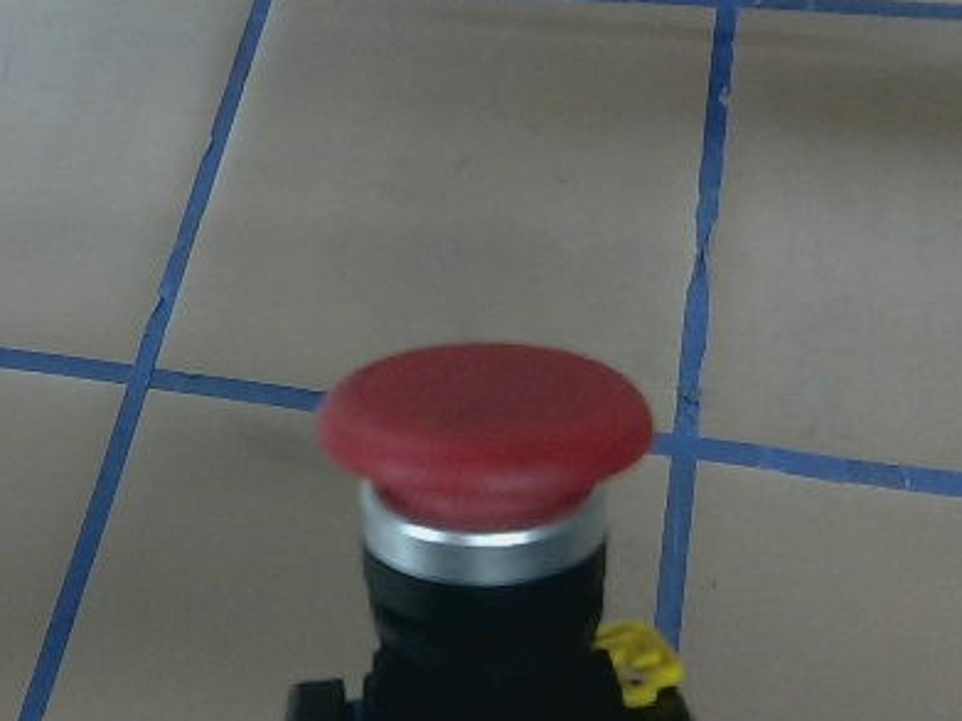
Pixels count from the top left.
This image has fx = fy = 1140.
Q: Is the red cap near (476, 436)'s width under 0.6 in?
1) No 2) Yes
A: 1
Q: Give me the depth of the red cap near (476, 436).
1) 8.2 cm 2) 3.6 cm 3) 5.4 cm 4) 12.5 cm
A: 4
